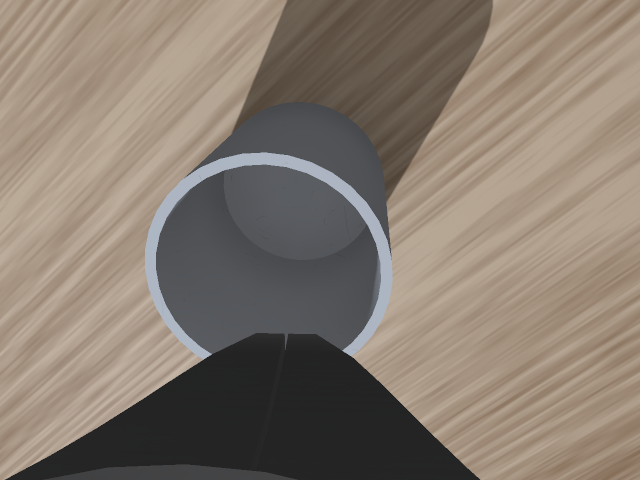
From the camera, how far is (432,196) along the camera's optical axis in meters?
0.233

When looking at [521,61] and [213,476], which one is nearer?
[213,476]

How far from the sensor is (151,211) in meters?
0.244

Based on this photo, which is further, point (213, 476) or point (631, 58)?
point (631, 58)

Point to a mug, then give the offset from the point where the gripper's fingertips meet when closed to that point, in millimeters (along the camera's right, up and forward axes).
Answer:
(276, 235), offset (-12, 20, 132)

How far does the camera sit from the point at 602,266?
0.238 meters

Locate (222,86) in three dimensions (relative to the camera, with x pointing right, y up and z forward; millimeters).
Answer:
(-37, 58, 223)

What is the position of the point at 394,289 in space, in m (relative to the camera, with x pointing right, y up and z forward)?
(0.031, -0.021, 0.248)

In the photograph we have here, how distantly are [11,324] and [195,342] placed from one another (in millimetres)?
147

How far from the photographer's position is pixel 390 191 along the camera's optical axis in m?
0.233

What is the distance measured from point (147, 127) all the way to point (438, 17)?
116 millimetres

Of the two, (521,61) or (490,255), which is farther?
(490,255)

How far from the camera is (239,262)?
8.66 inches

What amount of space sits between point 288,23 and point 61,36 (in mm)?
85

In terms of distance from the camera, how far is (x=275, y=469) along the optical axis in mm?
68

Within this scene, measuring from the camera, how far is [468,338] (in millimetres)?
254

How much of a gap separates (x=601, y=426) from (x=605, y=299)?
0.063 metres

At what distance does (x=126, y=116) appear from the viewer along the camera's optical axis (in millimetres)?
230
